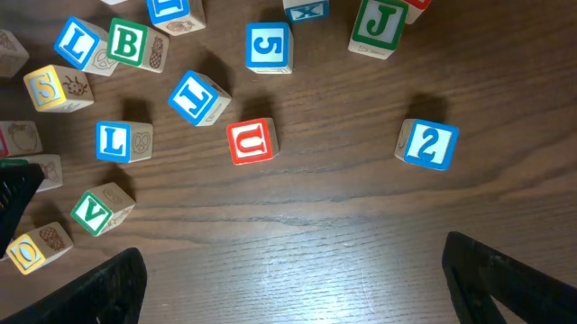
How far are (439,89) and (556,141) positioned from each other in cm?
9.1

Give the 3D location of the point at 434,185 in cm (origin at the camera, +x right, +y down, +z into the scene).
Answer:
(11.5, 2.0, 22.6)

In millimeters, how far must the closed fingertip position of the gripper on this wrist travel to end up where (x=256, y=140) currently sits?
127

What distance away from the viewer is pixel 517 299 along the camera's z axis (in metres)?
0.07

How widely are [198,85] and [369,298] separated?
0.22 meters

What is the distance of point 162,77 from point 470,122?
24.6cm

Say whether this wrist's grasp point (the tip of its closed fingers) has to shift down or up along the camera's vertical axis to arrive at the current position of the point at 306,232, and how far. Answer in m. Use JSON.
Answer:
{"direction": "down", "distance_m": 0.026}

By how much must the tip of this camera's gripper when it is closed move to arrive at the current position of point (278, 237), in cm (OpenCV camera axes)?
(-0.6, 3.1, 15.5)

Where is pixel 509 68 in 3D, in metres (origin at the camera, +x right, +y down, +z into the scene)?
(0.161, -0.066, 0.207)

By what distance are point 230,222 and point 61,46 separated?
0.19 m

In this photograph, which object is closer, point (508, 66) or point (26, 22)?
point (508, 66)

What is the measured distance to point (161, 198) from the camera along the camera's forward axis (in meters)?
0.26

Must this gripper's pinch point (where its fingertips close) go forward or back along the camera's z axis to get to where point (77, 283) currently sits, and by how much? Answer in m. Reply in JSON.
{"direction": "back", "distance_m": 0.024}

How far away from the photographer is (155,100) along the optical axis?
24.9 centimetres

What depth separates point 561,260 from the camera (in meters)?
0.22

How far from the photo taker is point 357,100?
22.5 cm

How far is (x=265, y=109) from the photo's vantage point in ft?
0.78

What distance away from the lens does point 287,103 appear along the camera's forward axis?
9.19 inches

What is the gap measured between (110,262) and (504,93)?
0.26 m

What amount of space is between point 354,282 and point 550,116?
19.2 cm

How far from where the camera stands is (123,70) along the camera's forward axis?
0.25 m

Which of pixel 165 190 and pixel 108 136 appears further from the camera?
pixel 165 190

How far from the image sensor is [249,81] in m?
0.23

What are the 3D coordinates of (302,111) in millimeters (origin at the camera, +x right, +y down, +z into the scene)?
(14, -39, 232)

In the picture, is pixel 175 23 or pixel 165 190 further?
pixel 165 190
